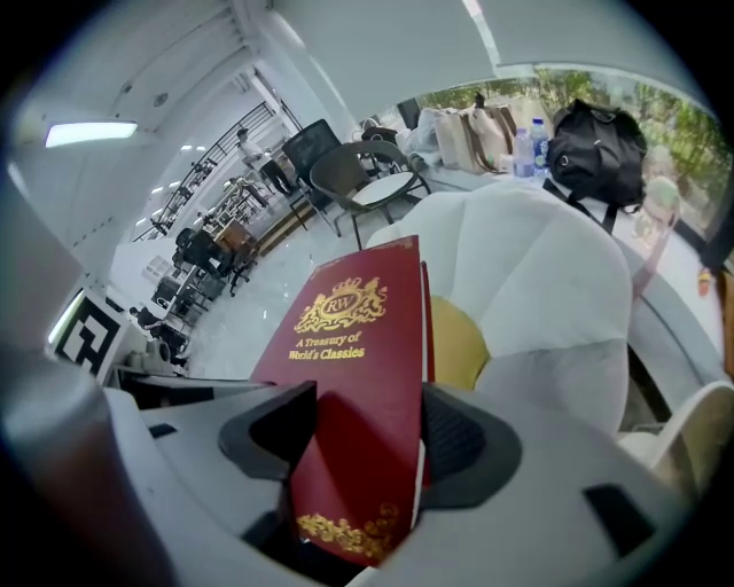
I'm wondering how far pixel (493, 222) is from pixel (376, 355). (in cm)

approx. 42.5 cm

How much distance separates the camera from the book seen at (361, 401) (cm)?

approx. 8.7 cm

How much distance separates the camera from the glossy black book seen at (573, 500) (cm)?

I don't see a glossy black book.

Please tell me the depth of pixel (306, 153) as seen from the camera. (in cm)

approx. 123.8 cm

